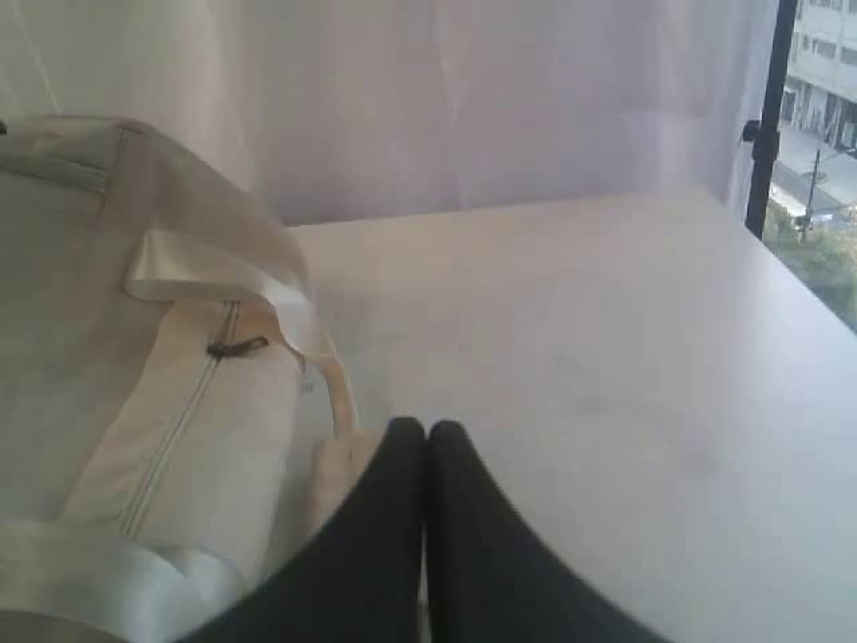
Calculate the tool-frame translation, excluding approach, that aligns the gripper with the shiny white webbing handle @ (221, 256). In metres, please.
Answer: Go 0.117 metres left and 0.045 metres down.
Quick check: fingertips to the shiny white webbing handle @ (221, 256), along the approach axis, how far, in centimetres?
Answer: 27.2 centimetres more.
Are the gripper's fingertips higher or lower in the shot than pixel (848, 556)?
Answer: The gripper's fingertips are higher in the shot.
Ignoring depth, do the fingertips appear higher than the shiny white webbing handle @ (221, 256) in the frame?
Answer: No.
